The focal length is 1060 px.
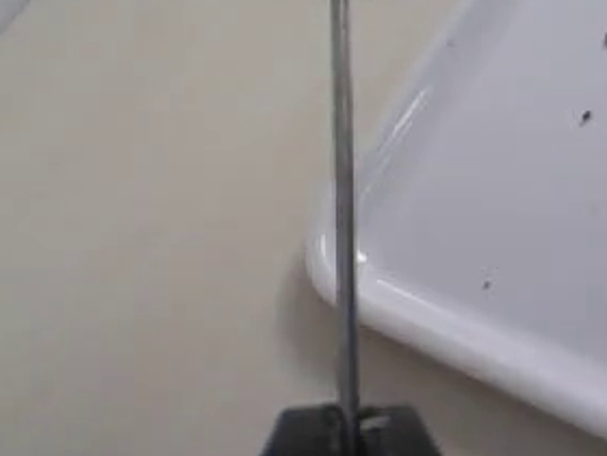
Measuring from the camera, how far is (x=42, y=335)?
0.363 m

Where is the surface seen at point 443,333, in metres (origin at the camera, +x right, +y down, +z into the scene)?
(0.037, 0.028, 0.285)

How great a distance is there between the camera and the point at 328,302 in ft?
1.038

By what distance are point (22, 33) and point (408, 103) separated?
21.4cm

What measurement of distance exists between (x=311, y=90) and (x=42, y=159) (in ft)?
0.378

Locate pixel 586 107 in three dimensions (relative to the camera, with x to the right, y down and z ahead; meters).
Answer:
(0.084, -0.036, 0.314)

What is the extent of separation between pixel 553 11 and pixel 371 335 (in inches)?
4.86

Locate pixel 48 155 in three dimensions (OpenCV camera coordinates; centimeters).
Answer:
(-9.9, -2.8, 41.9)

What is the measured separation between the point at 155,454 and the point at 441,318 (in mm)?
94

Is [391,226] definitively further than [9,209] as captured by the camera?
No

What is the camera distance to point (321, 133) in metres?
0.359

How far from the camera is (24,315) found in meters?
0.372

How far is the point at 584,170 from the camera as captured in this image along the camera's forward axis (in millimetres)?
301

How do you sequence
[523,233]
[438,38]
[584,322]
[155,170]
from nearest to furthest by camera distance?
1. [584,322]
2. [523,233]
3. [438,38]
4. [155,170]

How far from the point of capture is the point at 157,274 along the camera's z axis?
1.168ft

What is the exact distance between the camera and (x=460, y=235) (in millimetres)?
308

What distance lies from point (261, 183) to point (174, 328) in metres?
0.057

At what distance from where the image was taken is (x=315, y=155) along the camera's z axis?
35.5 centimetres

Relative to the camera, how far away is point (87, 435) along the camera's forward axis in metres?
0.330

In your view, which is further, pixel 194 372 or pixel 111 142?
pixel 111 142

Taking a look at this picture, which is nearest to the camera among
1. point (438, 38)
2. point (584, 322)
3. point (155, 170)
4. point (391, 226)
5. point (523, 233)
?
point (584, 322)

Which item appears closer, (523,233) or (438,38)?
(523,233)

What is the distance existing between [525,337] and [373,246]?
0.059 metres
